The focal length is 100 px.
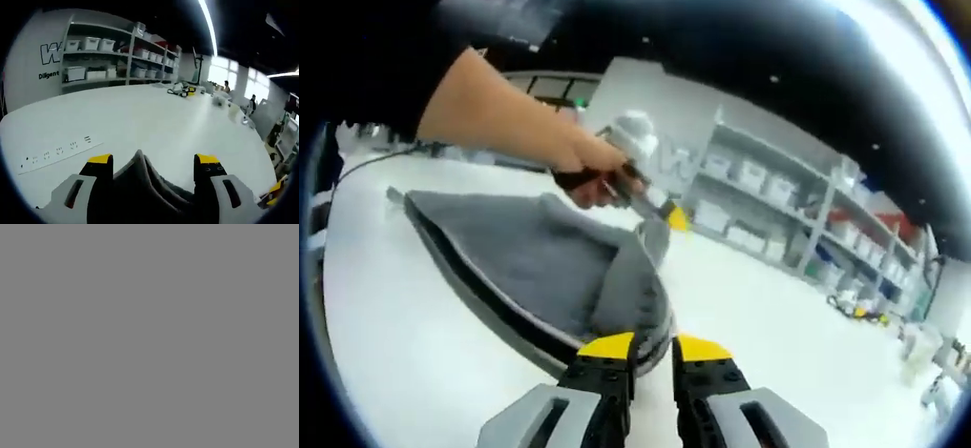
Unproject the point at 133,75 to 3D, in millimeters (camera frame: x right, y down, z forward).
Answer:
(-535, -1071, 2754)

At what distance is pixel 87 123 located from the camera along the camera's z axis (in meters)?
0.262

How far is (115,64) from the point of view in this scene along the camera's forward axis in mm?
2394

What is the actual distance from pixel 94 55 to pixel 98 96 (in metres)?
2.061

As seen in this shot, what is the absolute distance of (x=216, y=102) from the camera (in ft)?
2.375

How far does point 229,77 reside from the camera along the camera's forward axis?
3655 millimetres

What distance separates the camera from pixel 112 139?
0.735 ft

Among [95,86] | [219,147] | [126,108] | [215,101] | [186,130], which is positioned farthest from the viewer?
[95,86]

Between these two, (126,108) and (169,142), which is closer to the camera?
(169,142)

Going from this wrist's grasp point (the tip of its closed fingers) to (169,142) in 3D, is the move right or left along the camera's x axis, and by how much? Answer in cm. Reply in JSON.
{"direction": "right", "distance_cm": 5.1}

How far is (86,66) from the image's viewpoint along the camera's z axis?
177.9 centimetres

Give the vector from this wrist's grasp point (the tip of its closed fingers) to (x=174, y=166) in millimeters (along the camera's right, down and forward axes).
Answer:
(49, 60, 49)

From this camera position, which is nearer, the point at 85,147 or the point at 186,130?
the point at 85,147

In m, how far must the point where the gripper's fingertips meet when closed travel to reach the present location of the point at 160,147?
0.110

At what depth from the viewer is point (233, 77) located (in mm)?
3506

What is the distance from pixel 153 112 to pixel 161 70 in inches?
122.49

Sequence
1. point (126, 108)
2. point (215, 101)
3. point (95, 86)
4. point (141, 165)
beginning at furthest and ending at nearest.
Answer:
point (95, 86), point (215, 101), point (126, 108), point (141, 165)

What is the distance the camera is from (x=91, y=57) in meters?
1.763

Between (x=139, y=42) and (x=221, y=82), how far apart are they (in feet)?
14.160

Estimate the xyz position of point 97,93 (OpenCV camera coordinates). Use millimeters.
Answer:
(-357, -121, 584)

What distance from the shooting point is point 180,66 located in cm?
494.2

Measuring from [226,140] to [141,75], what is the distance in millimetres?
2707

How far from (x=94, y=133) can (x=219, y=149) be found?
35.1 cm

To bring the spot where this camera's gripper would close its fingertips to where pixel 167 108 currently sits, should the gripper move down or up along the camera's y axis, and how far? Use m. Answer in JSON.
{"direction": "up", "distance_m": 0.066}

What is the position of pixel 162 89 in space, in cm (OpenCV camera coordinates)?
(11.6, -23.1, 100.2)

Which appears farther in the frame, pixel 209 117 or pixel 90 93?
pixel 90 93

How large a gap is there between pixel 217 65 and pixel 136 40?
4.291m
